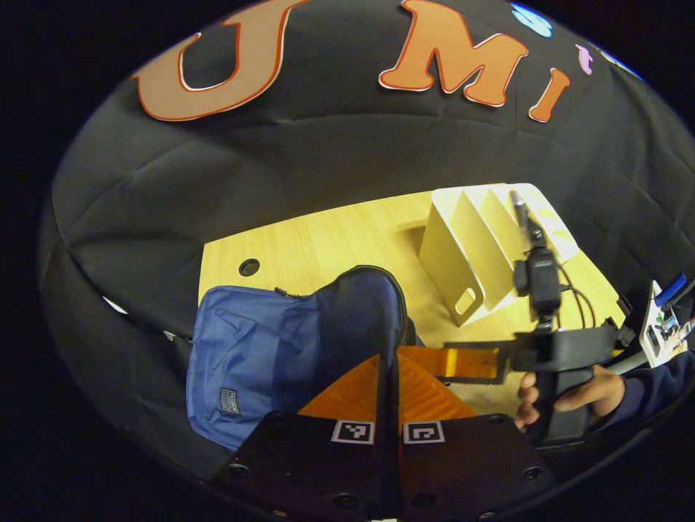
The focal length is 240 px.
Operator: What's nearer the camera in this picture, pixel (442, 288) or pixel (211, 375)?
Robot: Pixel (211, 375).
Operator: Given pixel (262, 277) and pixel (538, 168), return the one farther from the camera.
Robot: Pixel (538, 168).
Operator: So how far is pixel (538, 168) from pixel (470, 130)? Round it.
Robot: 53 cm.
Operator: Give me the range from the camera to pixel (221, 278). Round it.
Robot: 53 cm.
